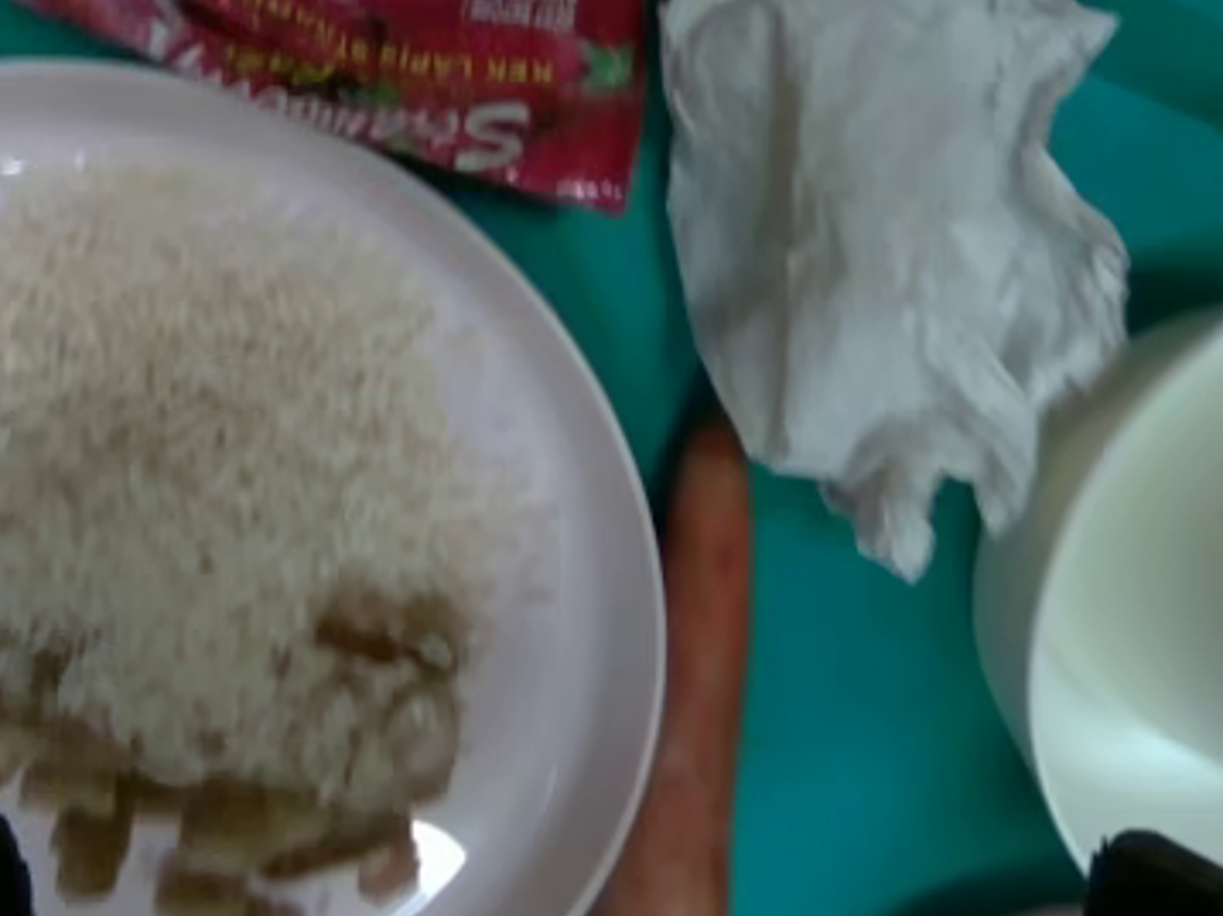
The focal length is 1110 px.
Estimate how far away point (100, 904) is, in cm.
20.5
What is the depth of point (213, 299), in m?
0.185
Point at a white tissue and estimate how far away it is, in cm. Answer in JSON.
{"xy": [903, 261], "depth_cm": 15.8}
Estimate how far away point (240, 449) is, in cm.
18.3
